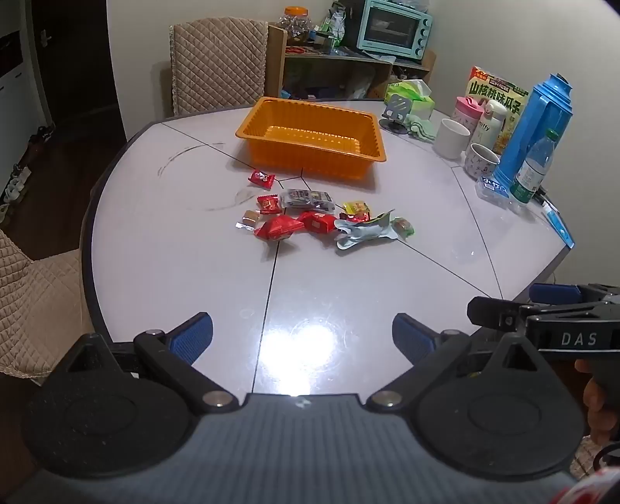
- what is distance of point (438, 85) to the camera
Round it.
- The camera is 133 centimetres from point (438, 85).
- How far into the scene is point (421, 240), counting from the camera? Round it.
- It's roughly 47 centimetres from the lens.
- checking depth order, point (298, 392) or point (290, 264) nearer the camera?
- Point (298, 392), by the look of it.
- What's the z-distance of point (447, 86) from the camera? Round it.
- Around 127 centimetres.
